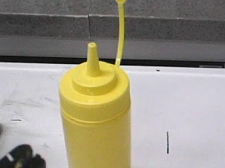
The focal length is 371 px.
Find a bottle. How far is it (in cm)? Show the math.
Location: (97, 151)
Endpoints: (60, 106), (131, 104)
Apparent size = sqrt((131 - 60)**2 + (106 - 104)**2) = 71 px
Actual size ~ 5.9 cm
Depth = focal length * actual size / apparent size = 371 * 5.9 / 71 = 30.8 cm
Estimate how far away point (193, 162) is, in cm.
45.5
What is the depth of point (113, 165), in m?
0.343
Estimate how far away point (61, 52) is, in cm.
59.7
